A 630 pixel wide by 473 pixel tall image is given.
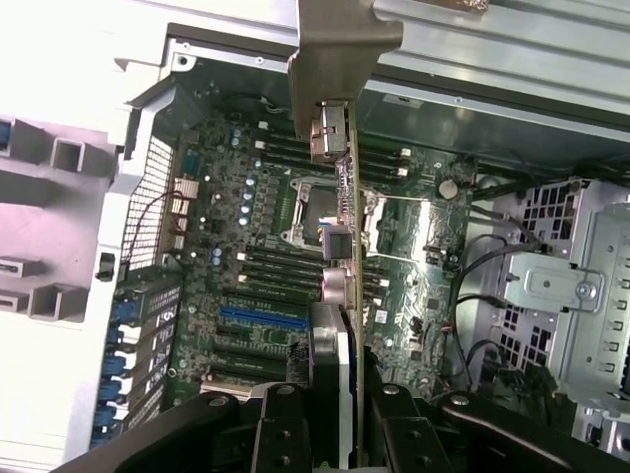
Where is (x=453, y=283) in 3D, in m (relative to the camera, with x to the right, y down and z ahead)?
(0.148, 0.050, 0.420)

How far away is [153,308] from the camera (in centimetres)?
32.8

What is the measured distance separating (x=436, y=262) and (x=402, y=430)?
0.348 meters

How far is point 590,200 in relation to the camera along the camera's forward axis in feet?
1.128

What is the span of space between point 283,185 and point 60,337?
0.296m

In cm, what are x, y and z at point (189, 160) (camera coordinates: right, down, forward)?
(-12.8, -7.8, 40.3)

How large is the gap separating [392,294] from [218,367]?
0.198 m

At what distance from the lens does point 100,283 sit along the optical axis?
0.260 metres

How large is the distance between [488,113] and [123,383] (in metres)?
0.338

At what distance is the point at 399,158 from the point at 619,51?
0.953 feet

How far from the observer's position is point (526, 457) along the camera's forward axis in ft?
0.271

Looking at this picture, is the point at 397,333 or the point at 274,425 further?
the point at 397,333

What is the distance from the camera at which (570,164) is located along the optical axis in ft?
1.224

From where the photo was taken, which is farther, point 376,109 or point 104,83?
point 104,83

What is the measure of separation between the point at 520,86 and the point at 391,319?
0.979 ft

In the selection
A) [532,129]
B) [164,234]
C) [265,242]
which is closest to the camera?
[532,129]

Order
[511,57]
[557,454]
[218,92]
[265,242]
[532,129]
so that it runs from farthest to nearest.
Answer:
1. [511,57]
2. [265,242]
3. [218,92]
4. [532,129]
5. [557,454]

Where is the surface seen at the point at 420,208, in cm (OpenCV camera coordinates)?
(11.1, -2.9, 41.6)

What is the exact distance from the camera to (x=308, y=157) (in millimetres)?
410

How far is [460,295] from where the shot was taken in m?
0.428

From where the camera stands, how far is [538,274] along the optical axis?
341 millimetres

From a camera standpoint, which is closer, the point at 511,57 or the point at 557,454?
the point at 557,454

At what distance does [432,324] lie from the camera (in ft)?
1.375
